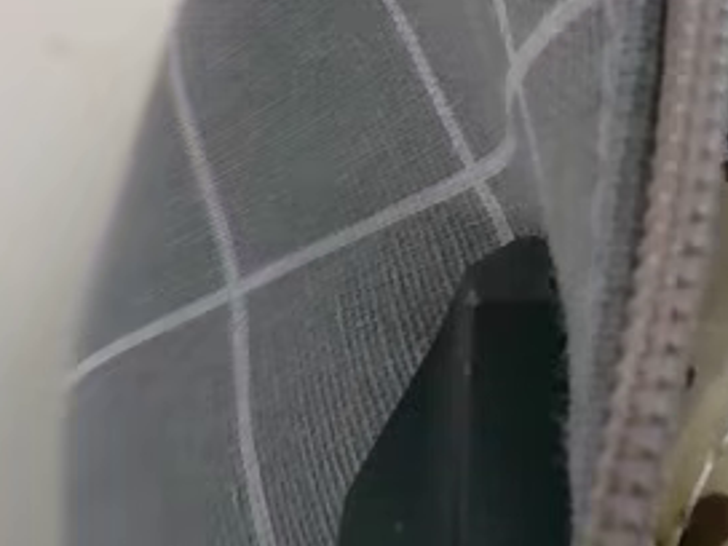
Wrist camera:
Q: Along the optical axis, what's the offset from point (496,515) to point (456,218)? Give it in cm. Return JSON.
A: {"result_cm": 3.9}
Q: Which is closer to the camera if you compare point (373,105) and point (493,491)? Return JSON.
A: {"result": "point (493,491)"}
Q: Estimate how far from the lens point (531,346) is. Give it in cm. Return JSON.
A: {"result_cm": 6.8}
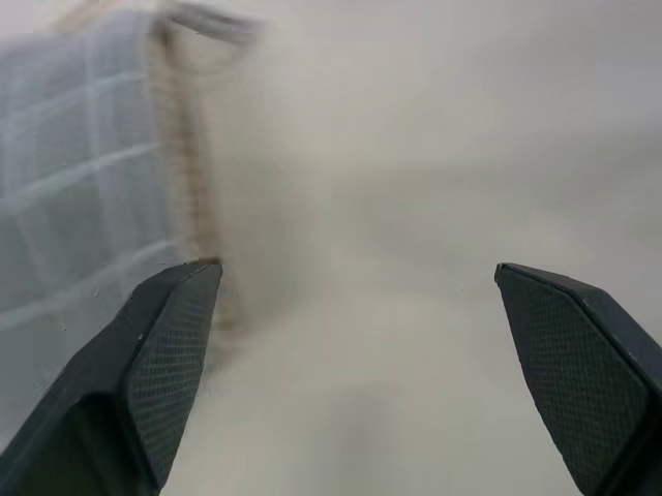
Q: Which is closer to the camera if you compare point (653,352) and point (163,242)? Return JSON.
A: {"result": "point (653,352)"}
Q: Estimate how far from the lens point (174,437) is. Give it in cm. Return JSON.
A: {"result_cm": 7.0}
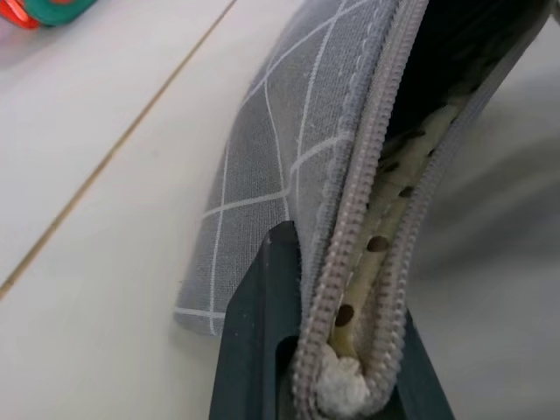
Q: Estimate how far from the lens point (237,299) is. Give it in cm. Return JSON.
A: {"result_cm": 6.6}
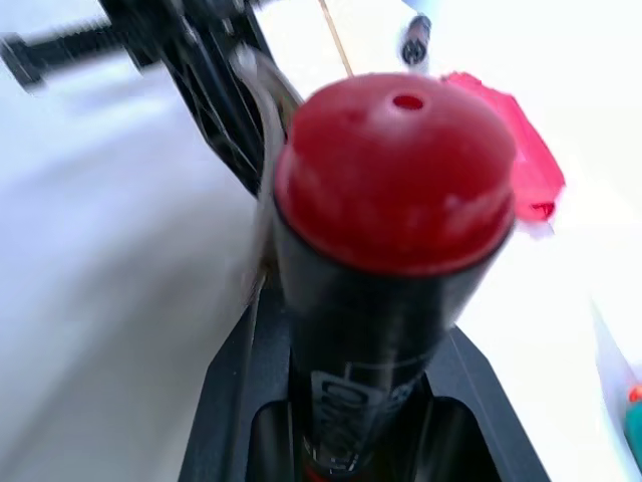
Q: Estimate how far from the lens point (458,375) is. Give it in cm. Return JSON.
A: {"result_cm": 6.1}
